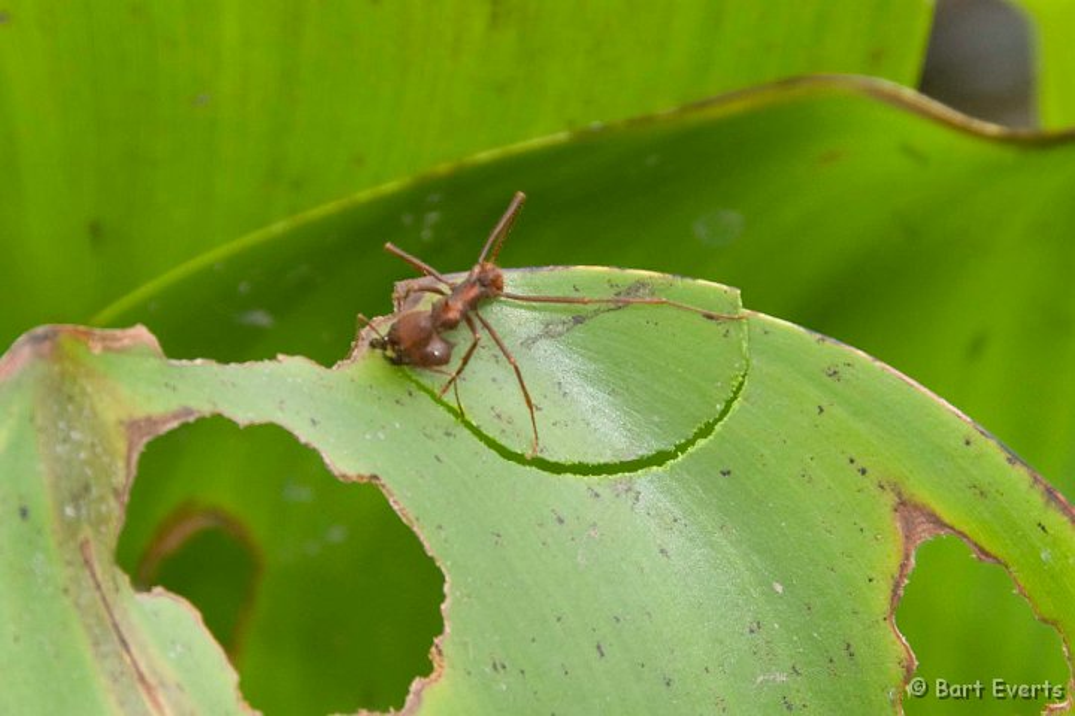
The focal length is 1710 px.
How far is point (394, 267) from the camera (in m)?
0.115
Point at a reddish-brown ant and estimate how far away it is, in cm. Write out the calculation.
Pixel: (465, 305)
Endpoints: (363, 319), (739, 316)
Size in pixels = sqrt((739 - 363)**2 + (319 - 316)**2) = 376 px
Physical size ~ 2.2 cm
Distance from the camera = focal length * physical size / size in pixels = 1710 * 2.2 / 376 = 10.0 cm
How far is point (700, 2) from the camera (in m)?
0.127
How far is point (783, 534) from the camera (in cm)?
9.3
